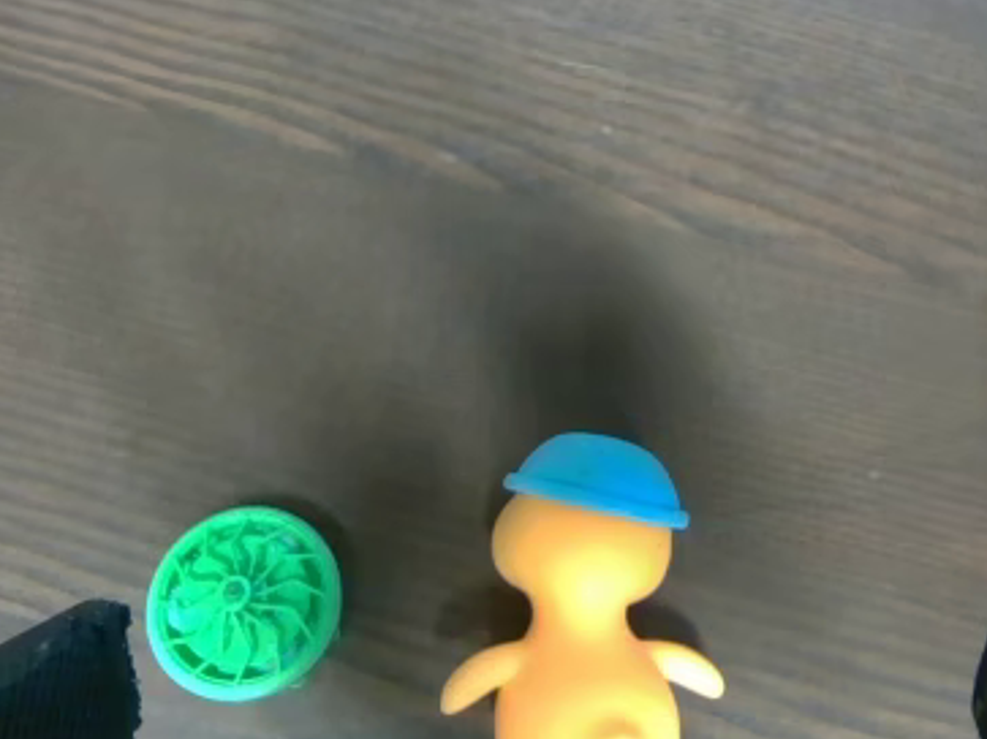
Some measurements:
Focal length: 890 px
1. Robot gripper question: is the duck within 0.2 metres of the fingertips in a straight line? (Y/N)
Y
2. hand left of the blue cap @ column 588, row 471? (Y/N)
Y
3. In the image, should the blue cap @ column 588, row 471 move up or down to reach the duck?
Down
